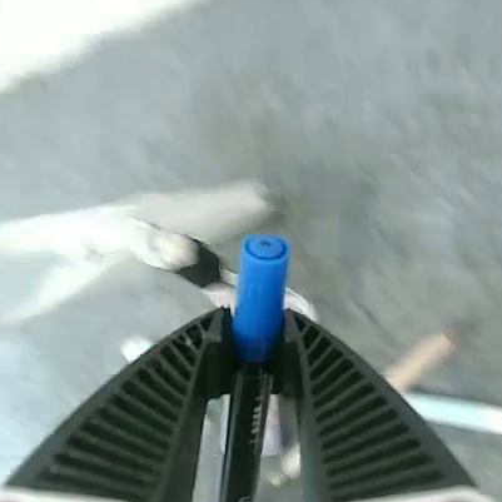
Give the true size of the blue cap at pixel column 264, row 253 along its longest axis. Roughly is fine.
0.03 m
